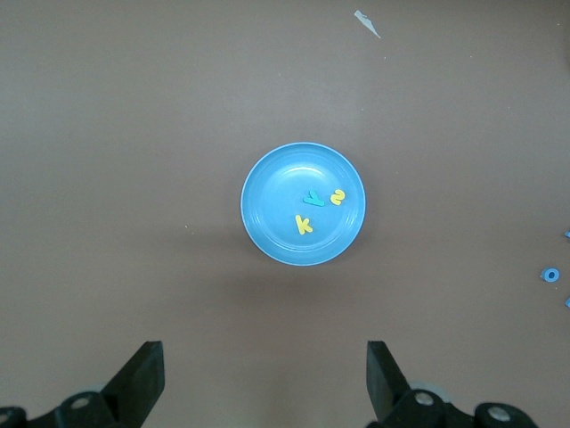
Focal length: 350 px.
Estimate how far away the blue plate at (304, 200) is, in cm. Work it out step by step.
Actual span ≈ 19.5 cm
Opposite edges: (241, 204), (364, 204)
Apparent span = 364 - 241 = 123 px
Depth = focal length * actual span / apparent span = 350 * 19.5 / 123 = 55.5 cm
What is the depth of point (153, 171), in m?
0.562
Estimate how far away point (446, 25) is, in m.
0.530
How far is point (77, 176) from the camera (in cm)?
56.3
